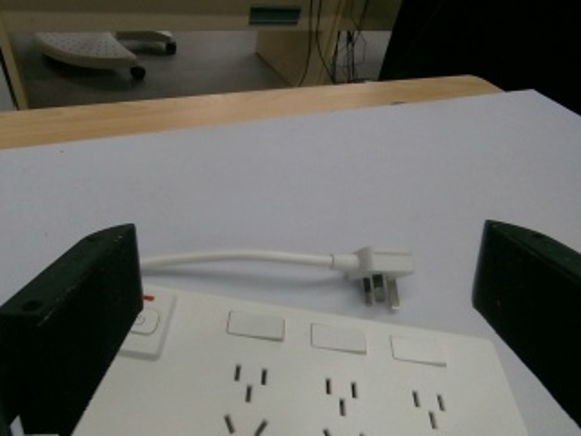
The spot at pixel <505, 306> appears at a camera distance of 0.091 meters.
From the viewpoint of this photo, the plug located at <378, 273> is 0.250 meters away.
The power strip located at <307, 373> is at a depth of 0.192 meters.
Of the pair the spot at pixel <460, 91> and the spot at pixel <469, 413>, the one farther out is the spot at pixel <460, 91>.
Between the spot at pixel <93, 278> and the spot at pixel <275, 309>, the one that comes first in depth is the spot at pixel <93, 278>.
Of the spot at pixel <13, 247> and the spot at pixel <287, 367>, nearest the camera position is the spot at pixel <287, 367>.
